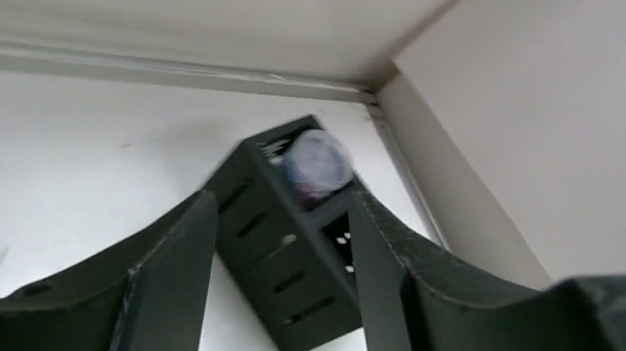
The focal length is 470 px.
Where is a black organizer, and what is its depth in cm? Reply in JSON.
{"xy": [284, 248], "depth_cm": 41.6}
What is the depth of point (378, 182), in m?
0.70
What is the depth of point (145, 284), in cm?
8.3
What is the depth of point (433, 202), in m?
0.77
